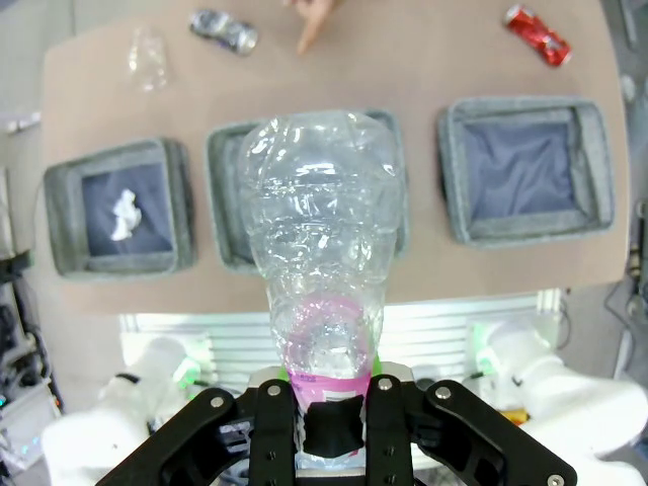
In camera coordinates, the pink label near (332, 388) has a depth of 0.106 metres.
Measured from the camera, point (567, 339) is 1.547 metres away.
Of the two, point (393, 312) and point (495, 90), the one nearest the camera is point (495, 90).
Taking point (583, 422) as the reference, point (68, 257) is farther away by 0.225 metres.
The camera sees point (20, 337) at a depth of 1.594 metres.
